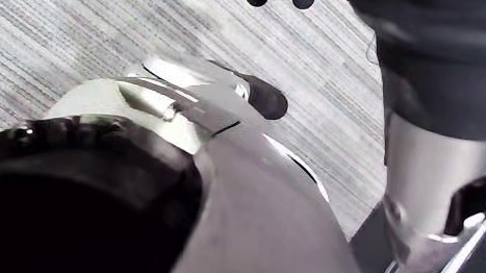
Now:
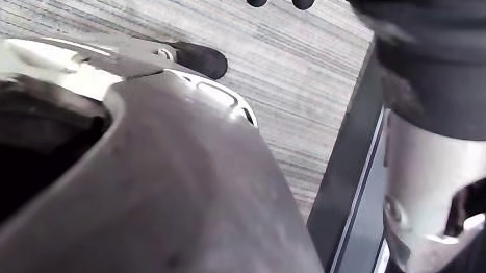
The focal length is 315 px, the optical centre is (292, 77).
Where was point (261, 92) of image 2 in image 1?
[309, 145]
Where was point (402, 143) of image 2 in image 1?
on the gripper
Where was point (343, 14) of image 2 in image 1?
hidden
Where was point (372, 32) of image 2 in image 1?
hidden
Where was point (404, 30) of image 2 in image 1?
on the gripper
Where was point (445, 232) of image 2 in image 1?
on the gripper
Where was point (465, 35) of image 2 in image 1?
on the gripper
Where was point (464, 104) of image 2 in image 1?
on the gripper
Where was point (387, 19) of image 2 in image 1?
on the gripper
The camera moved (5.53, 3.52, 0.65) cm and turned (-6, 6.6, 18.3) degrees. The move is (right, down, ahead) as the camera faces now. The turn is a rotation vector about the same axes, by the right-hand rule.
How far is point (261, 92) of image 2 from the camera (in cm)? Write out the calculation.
In image 1: (309, 145)
Lens distortion: small
With the camera's turn undone = (309, 145) rotated by (6, -6.6, -18.3) degrees = (288, 109)
Shift in x = 288 - 261 = 27 px
Pixels from centre = 288 - 292 = -4 px
Depth = (focal length * move right - pixels from centre * move ahead) / shift = (315 * 5.53 - (-4) * 0.65) / 27 = (1741.95 - (-2.6)) / 27 = 1744.55 / 27 = 64.6 cm
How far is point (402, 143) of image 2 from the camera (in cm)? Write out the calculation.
In image 1: it moves with the camera, so can't triangulate
Depth ~ 8.1 cm
